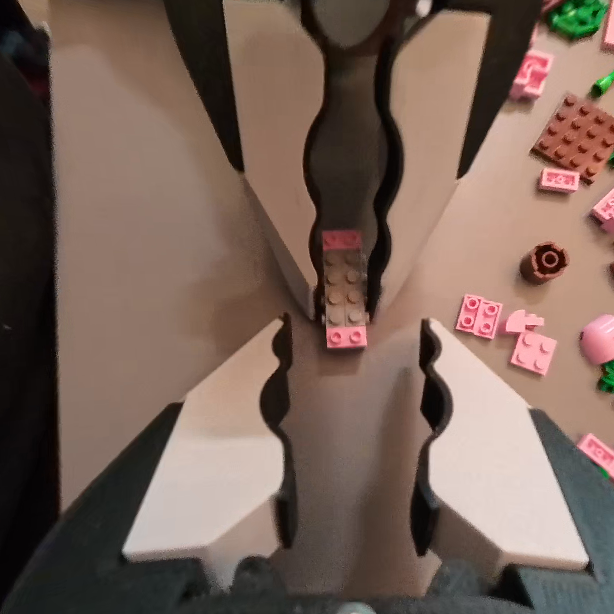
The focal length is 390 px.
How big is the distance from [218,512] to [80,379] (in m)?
0.138

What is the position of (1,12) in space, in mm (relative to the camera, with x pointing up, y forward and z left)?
(203, 344, 212)

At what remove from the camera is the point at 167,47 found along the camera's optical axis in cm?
20.8

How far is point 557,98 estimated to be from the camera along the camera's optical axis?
0.183 metres

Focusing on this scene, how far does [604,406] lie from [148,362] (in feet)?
0.652

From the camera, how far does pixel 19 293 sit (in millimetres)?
180

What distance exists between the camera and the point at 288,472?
0.242 feet

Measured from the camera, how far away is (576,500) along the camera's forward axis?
60mm

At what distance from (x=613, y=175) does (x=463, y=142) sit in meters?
0.106

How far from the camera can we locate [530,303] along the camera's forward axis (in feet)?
0.540

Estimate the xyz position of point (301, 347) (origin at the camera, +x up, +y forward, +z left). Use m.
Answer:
(-0.019, 0.172, 0.001)

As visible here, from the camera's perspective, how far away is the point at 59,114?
8.11 inches

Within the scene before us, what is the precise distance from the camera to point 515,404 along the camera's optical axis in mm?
84

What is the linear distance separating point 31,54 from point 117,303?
254 mm

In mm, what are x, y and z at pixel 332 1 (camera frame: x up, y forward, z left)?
(85, 125, -9)

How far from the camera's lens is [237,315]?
17.8 cm
